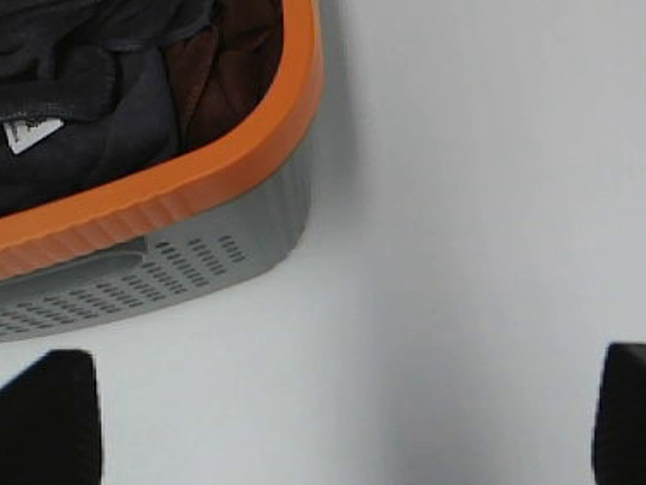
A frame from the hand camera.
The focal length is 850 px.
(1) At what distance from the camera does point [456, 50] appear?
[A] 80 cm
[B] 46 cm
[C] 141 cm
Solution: B
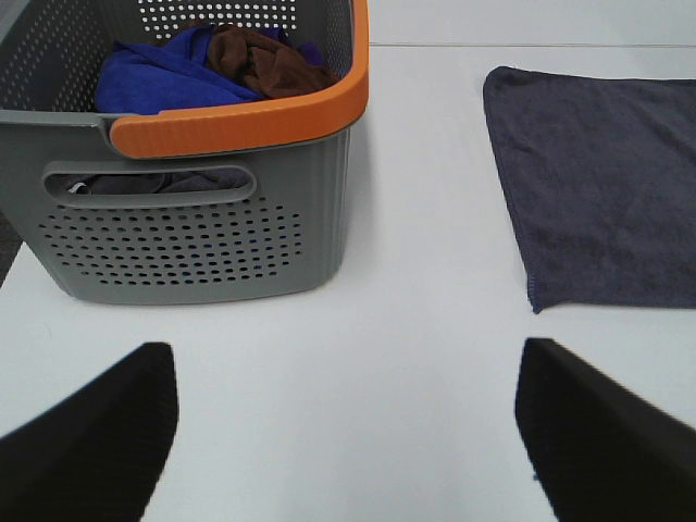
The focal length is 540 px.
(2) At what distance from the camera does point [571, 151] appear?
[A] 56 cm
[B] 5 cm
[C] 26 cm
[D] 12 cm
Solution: A
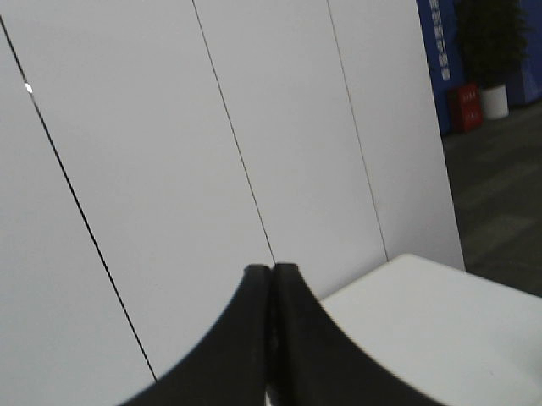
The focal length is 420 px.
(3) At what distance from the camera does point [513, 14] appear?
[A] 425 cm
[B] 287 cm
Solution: A
